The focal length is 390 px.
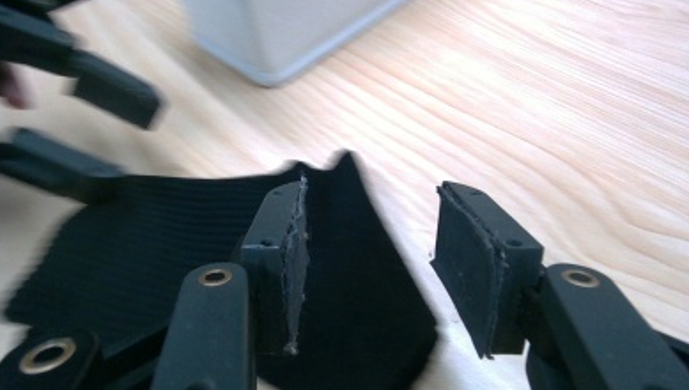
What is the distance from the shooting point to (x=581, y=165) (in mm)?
173

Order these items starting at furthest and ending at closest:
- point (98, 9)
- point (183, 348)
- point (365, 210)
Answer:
1. point (98, 9)
2. point (365, 210)
3. point (183, 348)

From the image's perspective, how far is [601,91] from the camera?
0.657 feet

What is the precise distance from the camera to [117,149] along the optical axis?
0.219m

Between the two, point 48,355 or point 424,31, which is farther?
point 424,31

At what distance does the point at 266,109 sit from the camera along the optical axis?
0.738ft

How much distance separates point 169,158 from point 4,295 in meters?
0.094

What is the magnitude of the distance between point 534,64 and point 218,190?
188 mm

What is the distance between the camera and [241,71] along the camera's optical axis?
244 mm

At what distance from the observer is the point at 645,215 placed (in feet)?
0.508

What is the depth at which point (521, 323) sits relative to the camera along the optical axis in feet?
0.245

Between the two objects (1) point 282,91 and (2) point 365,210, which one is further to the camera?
(1) point 282,91

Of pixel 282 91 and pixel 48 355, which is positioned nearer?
pixel 48 355

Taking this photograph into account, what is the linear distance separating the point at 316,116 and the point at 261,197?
61 mm

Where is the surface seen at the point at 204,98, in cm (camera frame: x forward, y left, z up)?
(23.9, 8.8, 6.1)

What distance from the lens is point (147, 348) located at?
0.062 meters

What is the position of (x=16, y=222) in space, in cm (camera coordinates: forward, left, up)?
(19.4, 16.8, -1.4)

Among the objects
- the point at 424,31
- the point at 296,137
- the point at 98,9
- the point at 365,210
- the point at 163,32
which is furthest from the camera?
the point at 98,9

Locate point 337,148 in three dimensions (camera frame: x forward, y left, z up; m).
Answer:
(0.199, 0.004, 0.024)

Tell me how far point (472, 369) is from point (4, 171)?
0.588ft

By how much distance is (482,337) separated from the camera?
0.267ft

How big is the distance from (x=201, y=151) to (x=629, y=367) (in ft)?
0.663

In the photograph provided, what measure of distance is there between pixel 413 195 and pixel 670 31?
0.191m
